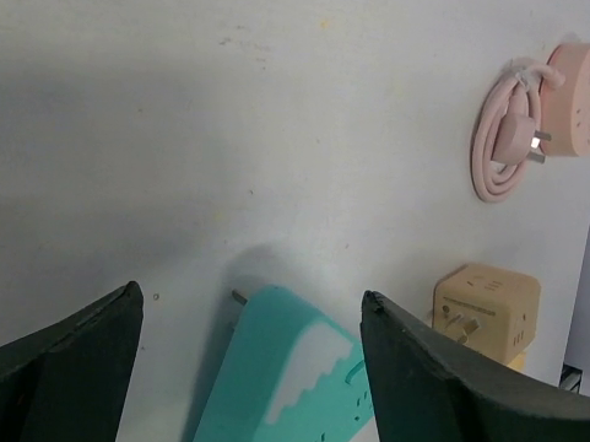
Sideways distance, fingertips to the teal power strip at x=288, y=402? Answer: Right: 1.4 centimetres.
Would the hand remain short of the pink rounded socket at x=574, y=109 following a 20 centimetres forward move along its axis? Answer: Yes.
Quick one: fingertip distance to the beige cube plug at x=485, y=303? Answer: 24.2 centimetres.
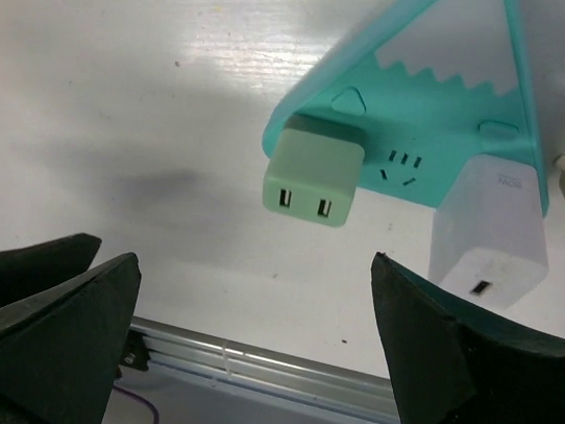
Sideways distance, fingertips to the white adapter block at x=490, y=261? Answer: Right: 9.3 centimetres.
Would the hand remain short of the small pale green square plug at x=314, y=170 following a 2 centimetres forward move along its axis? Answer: Yes.
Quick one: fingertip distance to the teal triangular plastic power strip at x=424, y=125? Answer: 10.2 centimetres.
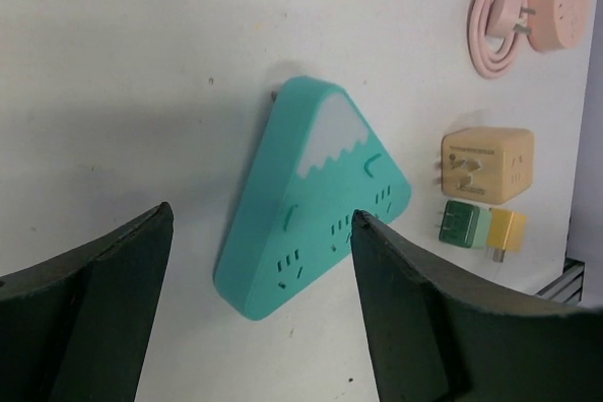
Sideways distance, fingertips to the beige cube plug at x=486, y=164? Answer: Right: 17.9 centimetres.
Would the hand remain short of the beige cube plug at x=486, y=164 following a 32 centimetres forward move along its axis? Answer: No.
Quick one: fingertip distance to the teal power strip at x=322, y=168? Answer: 7.4 centimetres.
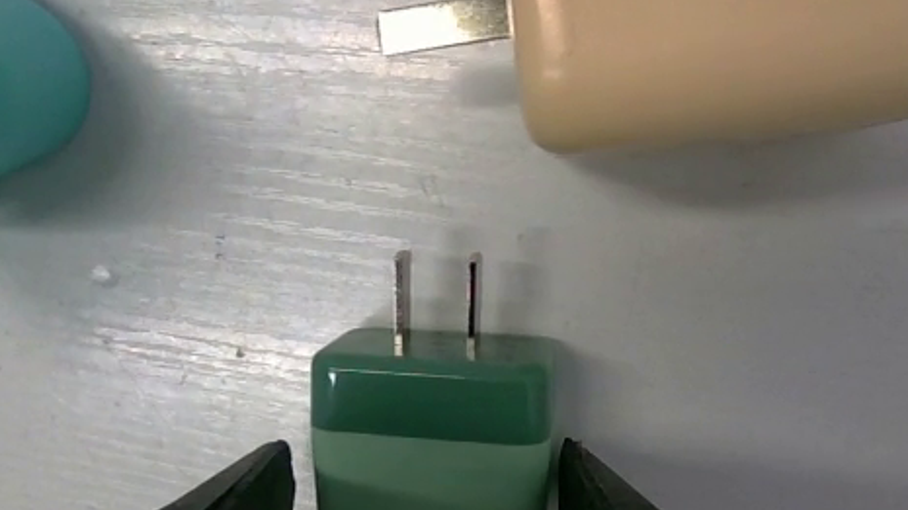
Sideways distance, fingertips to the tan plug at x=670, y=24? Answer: Right: 2.8 centimetres.
